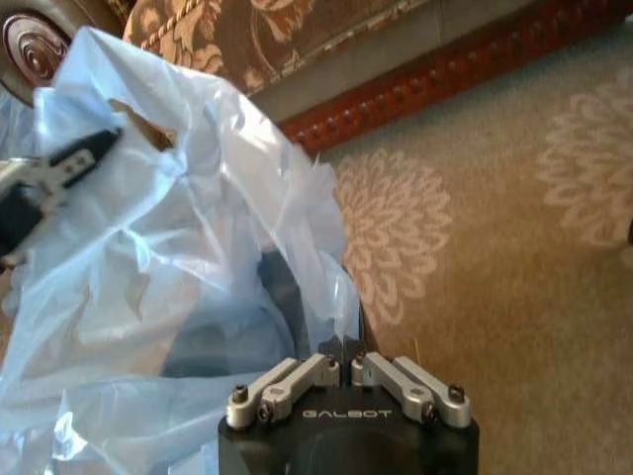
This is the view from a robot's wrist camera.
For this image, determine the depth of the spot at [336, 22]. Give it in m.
Depth: 0.575 m.
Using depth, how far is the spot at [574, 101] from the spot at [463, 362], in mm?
The distance is about 498 mm.
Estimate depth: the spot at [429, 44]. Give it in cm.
66.6 cm or so.
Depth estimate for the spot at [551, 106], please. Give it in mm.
671 mm.
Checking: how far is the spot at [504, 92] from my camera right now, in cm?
Somewhere near 75.5 cm.
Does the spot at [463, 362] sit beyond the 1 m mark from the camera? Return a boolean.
False
